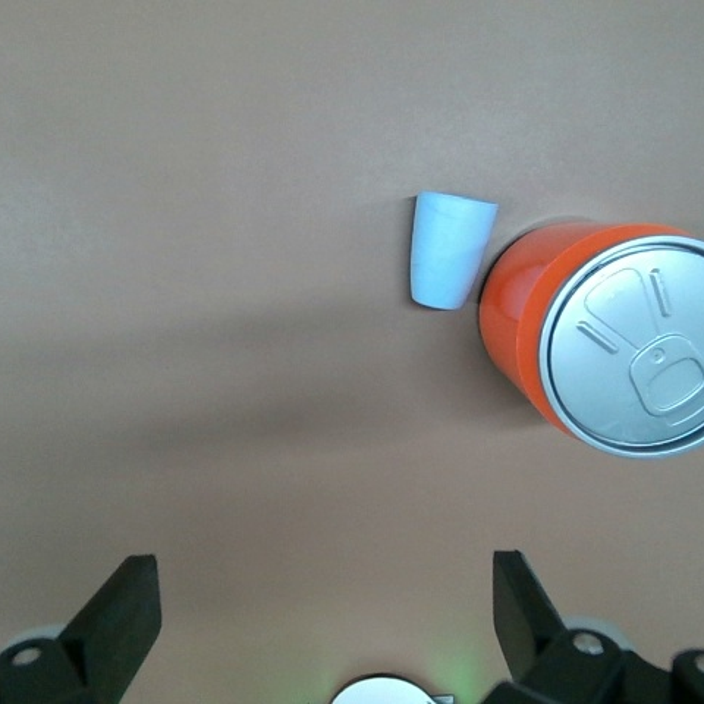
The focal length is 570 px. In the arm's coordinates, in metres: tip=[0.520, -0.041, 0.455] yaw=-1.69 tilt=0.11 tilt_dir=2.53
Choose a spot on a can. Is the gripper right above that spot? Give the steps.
Can: pixel (629, 329)
Spot straight below the gripper: (372, 319)
Gap right in the picture ≈ 0.194 m
Gap up in the picture ≈ 0.021 m
Picture right, in the arm's axes = (cos(yaw), sin(yaw)) = (cos(-1.69), sin(-1.69)) = (-0.119, -0.993)
Picture up, in the arm's axes = (-sin(yaw), cos(yaw)) = (0.993, -0.119)
Move = gap right × picture right + gap up × picture up = 0.194 × (-0.119, -0.993) + 0.021 × (0.993, -0.119) = (-0.002, -0.195) m
Goal = tip + move = (0.520, -0.041) + (-0.002, -0.195) = (0.518, -0.236) m
Length of the move = √((-0.002)² + (-0.195)²) = 0.195 m
Lined up (within 0.02 m)? 0.195 ≥ 0.02, so no
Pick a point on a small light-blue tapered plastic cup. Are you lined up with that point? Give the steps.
Small light-blue tapered plastic cup: pixel (453, 226)
Spot straight below the gripper: (372, 319)
Gap right in the picture ≈ 0.078 m
Gap up in the picture ≈ 0.096 m
Picture right, in the arm's axes = (cos(yaw), sin(yaw)) = (cos(-1.69), sin(-1.69)) = (-0.119, -0.993)
Picture up, in the arm's axes = (-sin(yaw), cos(yaw)) = (0.993, -0.119)
Move = gap right × picture right + gap up × picture up = 0.078 × (-0.119, -0.993) + 0.096 × (0.993, -0.119) = (0.086, -0.089) m
Goal = tip + move = (0.520, -0.041) + (0.086, -0.089) = (0.606, -0.130) m
Length of the move = √(0.086² + (-0.089)²) = 0.124 m
Lined up (within 0.02 m)? 0.124 ≥ 0.02, so no
